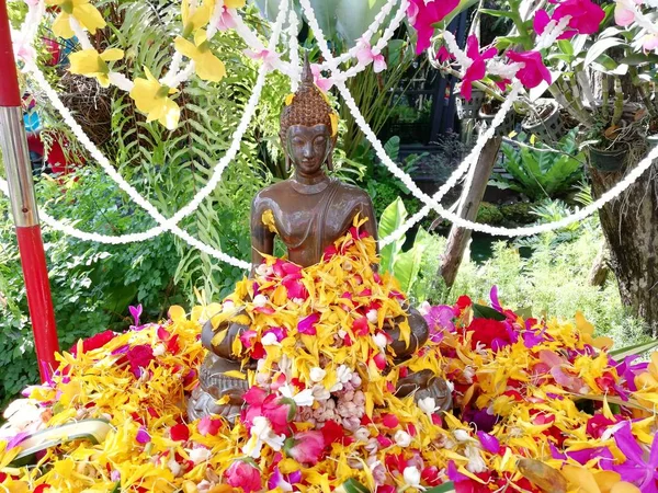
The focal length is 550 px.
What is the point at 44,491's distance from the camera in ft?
2.59

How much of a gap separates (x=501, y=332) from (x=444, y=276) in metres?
1.28

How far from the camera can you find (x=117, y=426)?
90cm

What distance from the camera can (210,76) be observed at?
0.67 meters

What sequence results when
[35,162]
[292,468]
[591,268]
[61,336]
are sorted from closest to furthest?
[292,468]
[61,336]
[591,268]
[35,162]

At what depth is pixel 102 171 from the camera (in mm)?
2342

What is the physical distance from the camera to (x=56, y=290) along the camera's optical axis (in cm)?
203

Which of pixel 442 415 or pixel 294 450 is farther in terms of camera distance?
pixel 442 415

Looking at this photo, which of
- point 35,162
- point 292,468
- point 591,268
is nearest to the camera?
point 292,468

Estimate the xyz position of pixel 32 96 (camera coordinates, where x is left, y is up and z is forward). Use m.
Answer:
(1.00, 0.51, 1.84)

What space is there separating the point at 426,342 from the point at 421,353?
0.02 metres

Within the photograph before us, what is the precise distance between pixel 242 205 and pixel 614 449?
1.49 metres

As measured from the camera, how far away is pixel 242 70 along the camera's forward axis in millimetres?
1612

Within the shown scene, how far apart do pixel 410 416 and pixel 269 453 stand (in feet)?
0.77

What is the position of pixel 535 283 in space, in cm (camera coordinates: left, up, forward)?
(-105, -19, 277)

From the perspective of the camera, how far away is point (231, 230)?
2172mm

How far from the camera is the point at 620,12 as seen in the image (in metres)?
1.00

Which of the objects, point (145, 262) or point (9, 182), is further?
point (145, 262)

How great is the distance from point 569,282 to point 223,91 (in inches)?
80.3

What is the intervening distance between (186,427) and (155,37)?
106cm

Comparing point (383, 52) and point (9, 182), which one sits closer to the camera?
point (9, 182)

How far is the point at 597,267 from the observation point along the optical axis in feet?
9.08

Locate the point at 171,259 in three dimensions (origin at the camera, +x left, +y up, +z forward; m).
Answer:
(0.63, -0.05, 2.19)
